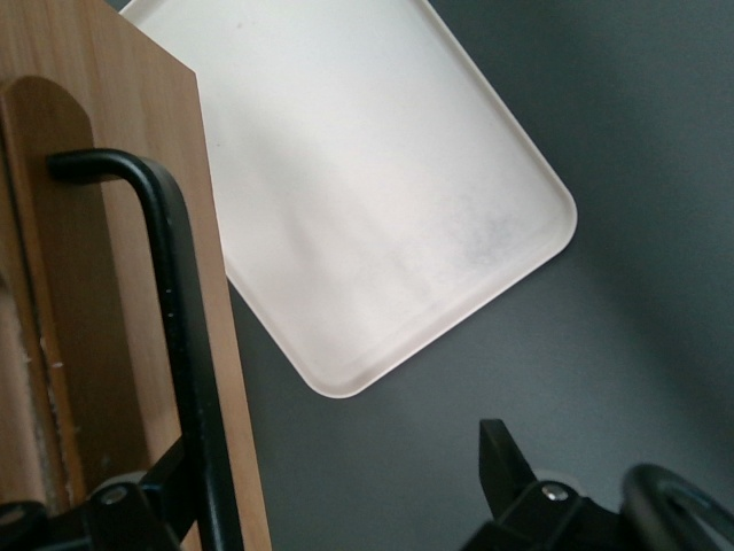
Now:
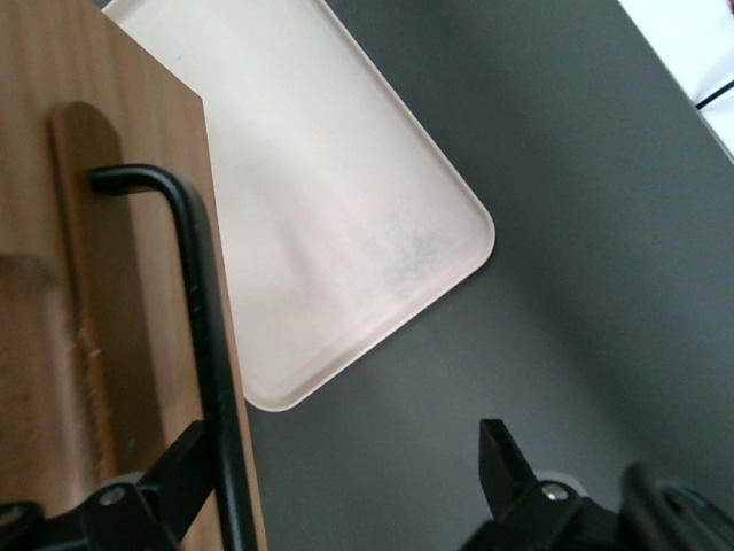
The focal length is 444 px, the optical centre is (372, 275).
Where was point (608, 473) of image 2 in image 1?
[688, 470]
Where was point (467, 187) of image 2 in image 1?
[548, 166]
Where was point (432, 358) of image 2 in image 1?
[504, 347]
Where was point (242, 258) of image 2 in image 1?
[304, 240]
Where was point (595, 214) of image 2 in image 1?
[687, 196]
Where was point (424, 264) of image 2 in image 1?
[498, 248]
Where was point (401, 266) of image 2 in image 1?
[474, 250]
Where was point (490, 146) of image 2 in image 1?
[574, 121]
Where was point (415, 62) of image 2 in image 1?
[495, 29]
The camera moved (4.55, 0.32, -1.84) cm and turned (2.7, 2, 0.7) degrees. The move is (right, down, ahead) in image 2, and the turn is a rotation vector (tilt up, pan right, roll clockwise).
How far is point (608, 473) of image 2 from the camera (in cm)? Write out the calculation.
In image 1: (688, 470)
Lens distortion: small
With the camera's turn undone = (688, 470) rotated by (-2.7, -2, -0.7) degrees = (674, 487)
Shift in x = 674 - 608 = 66 px
Pixels from centre = 674 - 372 = 302 px
Depth = (focal length · move right - pixels from centre · move ahead) / shift = (444 · 4.55 - 302 · (-1.84)) / 66 = (2020.2 - (-555.68)) / 66 = 2575.88 / 66 = 39.0 cm
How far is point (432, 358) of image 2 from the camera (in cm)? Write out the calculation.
In image 1: (504, 347)
Lens distortion: small
With the camera's turn undone = (504, 347) rotated by (-2.7, -2, -0.7) degrees = (489, 366)
Shift in x = 489 - 432 = 57 px
Pixels from centre = 489 - 372 = 117 px
Depth = (focal length · move right - pixels from centre · move ahead) / shift = (444 · 4.55 - 117 · (-1.84)) / 57 = (2020.2 - (-215.28)) / 57 = 2235.48 / 57 = 39.2 cm
